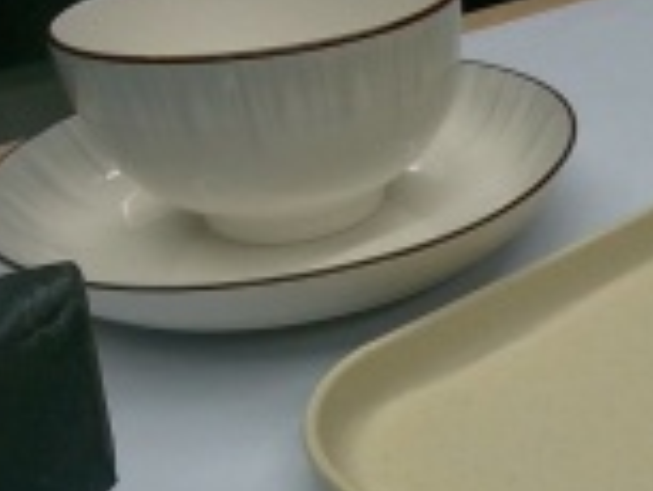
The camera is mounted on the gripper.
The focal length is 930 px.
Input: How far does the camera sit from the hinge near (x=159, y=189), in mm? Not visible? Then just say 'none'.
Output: none
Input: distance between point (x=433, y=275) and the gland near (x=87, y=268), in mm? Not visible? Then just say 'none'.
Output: none
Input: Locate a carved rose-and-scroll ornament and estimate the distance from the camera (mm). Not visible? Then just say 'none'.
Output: none
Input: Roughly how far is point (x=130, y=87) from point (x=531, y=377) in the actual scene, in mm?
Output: ~120 mm.
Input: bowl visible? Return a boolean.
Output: True
